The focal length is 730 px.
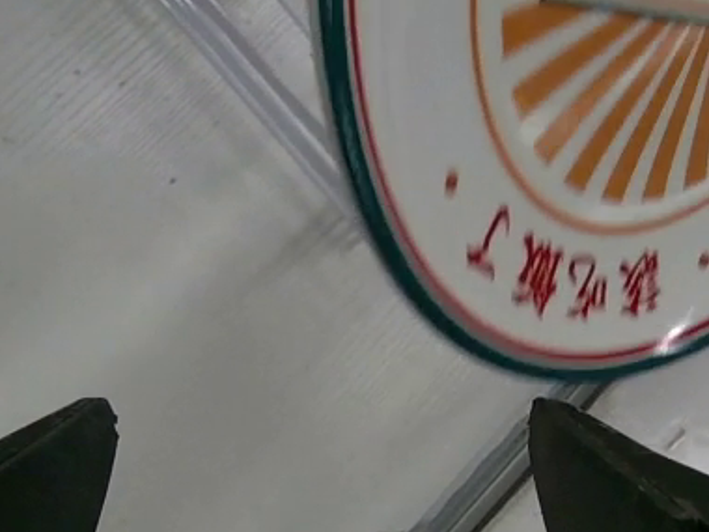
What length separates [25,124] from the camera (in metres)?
0.326

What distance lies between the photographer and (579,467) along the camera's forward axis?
0.119m

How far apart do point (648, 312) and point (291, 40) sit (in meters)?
0.256

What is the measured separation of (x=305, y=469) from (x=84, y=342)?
0.124 metres

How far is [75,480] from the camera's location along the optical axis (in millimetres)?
129

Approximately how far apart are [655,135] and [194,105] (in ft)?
0.822

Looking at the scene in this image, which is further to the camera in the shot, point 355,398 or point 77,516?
point 355,398

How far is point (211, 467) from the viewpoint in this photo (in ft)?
1.138

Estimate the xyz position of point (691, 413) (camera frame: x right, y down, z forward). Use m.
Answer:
(0.204, 0.089, 0.436)

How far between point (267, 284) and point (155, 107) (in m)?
0.097

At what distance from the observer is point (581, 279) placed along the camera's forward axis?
14.6 cm

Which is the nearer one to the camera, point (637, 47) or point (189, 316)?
point (637, 47)

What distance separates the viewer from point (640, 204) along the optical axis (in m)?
0.148

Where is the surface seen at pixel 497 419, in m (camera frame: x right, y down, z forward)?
(0.079, 0.084, 0.397)

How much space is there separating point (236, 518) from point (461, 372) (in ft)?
0.460

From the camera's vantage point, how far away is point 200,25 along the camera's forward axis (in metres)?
0.351

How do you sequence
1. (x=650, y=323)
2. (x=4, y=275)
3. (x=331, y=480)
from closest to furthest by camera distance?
(x=650, y=323) → (x=4, y=275) → (x=331, y=480)

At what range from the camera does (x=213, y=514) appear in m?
0.346

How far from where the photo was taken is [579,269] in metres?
0.145

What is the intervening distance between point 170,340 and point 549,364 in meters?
0.232

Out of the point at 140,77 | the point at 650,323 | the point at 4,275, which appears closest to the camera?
the point at 650,323

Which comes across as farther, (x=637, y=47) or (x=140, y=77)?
(x=140, y=77)

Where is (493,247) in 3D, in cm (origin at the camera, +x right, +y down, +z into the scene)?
(2.5, -0.3, 13.1)
